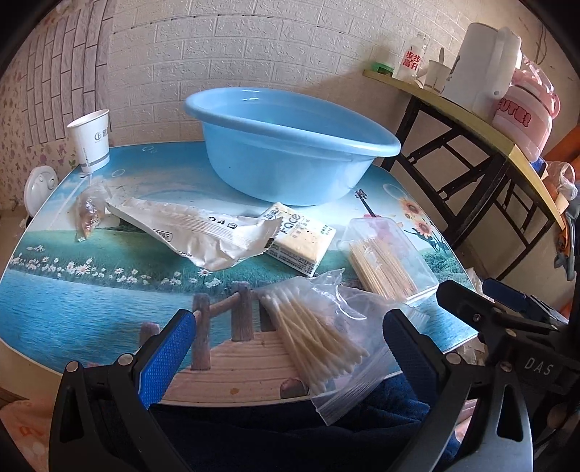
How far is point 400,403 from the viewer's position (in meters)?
0.139

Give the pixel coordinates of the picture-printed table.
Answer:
(91, 301)

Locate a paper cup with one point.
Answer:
[91, 140]

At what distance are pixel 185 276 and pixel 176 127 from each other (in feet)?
2.326

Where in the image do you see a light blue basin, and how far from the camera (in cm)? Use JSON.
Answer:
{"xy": [290, 145], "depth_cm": 15.4}

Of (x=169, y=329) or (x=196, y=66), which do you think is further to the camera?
(x=196, y=66)

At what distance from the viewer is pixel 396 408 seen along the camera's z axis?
13.4 centimetres

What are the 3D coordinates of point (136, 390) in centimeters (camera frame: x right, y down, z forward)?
(-4.9, 4.6, 4.8)

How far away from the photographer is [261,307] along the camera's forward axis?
150 millimetres

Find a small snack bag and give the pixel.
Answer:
[89,214]

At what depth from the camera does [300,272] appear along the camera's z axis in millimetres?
179

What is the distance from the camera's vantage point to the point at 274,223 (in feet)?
0.486

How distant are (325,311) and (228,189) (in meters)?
0.169

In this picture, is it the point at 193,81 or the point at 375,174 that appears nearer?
the point at 375,174

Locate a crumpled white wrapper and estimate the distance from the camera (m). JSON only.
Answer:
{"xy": [203, 232], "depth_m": 0.137}

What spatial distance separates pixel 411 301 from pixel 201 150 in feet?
1.093

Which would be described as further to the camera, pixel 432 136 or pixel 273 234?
pixel 432 136

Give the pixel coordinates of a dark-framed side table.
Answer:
(471,120)

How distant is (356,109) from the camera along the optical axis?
2.116 feet

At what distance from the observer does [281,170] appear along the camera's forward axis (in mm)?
182

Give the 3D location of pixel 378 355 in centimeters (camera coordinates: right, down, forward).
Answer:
(6.2, 7.6, 13.3)

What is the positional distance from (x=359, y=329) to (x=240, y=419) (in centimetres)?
9.8

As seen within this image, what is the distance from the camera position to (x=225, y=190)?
234 mm
